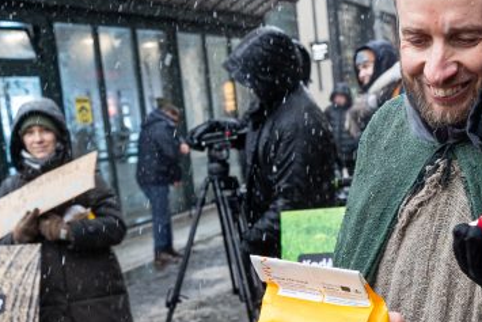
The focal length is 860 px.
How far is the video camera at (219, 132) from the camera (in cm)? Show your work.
Opposite edges: (187, 135), (247, 133)
Real size ≈ 33.0 cm
Size in pixels = √((247 − 187)² + (135 − 133)²) = 60 px
Depth = focal length × real size / size in pixels = 860 × 33.0 / 60 = 473.0 cm
